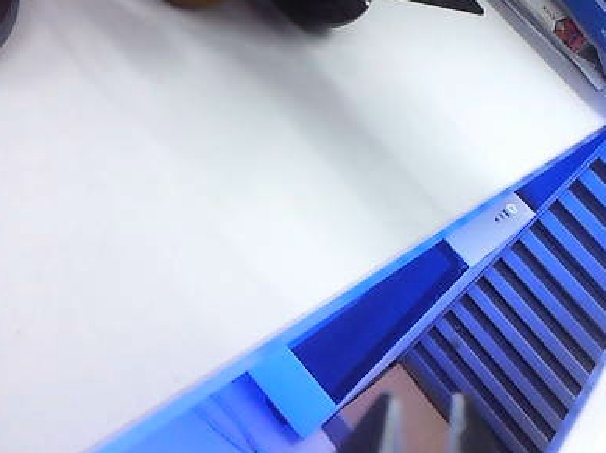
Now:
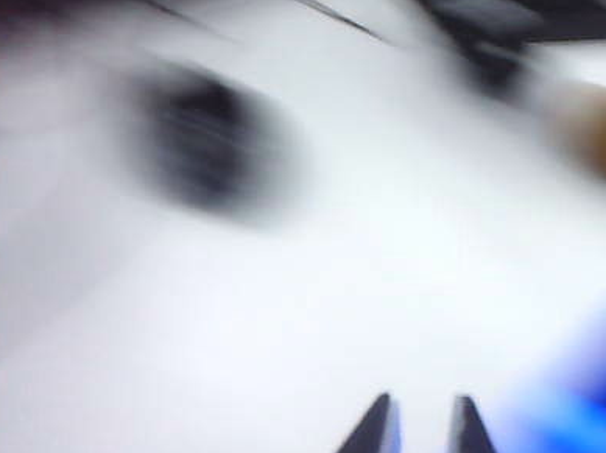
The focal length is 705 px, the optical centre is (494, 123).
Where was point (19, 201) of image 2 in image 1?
out of view
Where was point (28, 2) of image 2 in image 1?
out of view
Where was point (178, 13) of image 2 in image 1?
out of view
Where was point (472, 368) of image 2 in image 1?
[199, 283]
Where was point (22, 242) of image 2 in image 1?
out of view
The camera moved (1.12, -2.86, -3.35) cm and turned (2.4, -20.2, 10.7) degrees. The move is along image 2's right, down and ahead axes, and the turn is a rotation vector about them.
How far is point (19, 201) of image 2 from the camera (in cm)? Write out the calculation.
Same point in image 1: out of view, so can't triangulate
Depth ≈ 33.6 cm
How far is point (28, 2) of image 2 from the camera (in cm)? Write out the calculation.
Same point in image 1: out of view, so can't triangulate
Depth ≈ 40.7 cm
